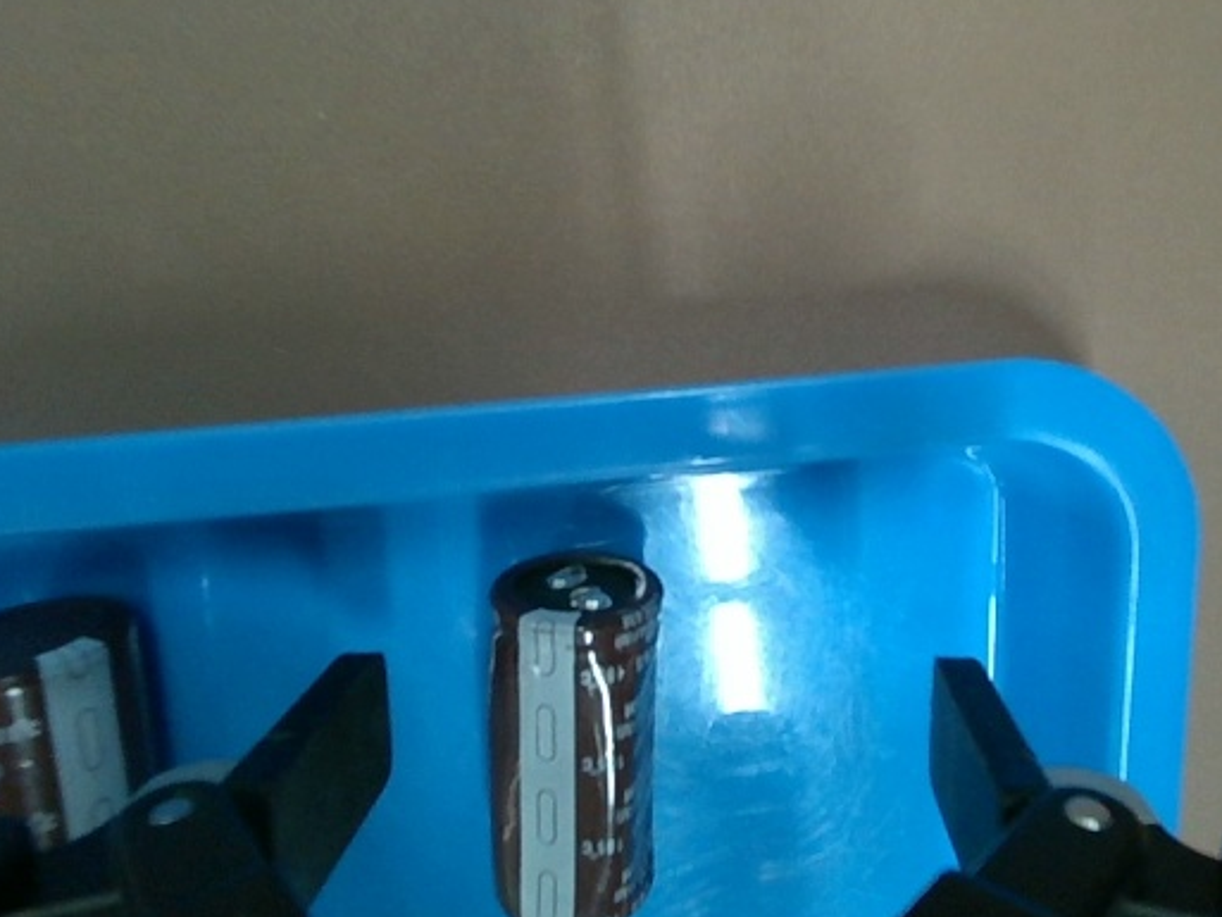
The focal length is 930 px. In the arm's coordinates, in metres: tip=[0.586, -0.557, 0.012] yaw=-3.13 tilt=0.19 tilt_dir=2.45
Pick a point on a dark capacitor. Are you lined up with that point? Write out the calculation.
Dark capacitor: at (575, 734)
Spot straight below the gripper: (659, 709)
Gap right in the picture ≈ -0.015 m
Gap up in the picture ≈ 0.004 m
Picture right, in the arm's axes = (cos(yaw), sin(yaw)) = (cos(-3.13), sin(-3.13)) = (-1.000, -0.012)
Picture up, in the arm's axes = (-sin(yaw), cos(yaw)) = (0.012, -1.000)
Move = gap right × picture right + gap up × picture up = -0.015 × (-1.000, -0.012) + 0.004 × (0.012, -1.000) = (0.015, -0.004) m
New position = tip + move = (0.586, -0.557) + (0.015, -0.004) = (0.601, -0.561) m
Length of the move = √(0.015² + (-0.004)²) = 0.016 m
Lined up (within 0.02 m)? 0.016 < 0.02, so yes
